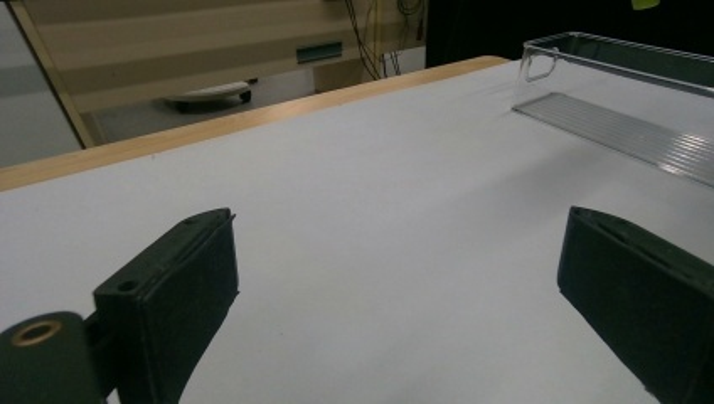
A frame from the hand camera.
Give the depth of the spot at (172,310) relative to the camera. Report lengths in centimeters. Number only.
6.6

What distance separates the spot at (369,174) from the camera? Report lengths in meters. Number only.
0.313

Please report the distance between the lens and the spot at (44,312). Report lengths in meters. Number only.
0.201

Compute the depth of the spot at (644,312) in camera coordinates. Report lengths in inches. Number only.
2.8

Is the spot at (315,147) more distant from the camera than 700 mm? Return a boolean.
false

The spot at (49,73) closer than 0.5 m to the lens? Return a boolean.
false

